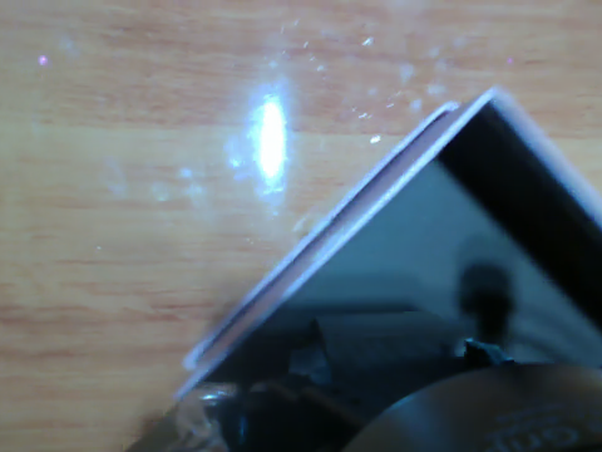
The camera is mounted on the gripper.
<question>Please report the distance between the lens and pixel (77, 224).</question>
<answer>About 26.1 cm</answer>
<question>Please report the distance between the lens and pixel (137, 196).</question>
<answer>About 26.3 cm</answer>
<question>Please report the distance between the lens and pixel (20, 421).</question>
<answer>About 26.3 cm</answer>
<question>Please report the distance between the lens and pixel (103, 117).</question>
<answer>About 26.1 cm</answer>
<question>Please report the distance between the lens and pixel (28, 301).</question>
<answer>About 26.1 cm</answer>
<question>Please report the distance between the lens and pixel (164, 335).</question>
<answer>About 26.7 cm</answer>
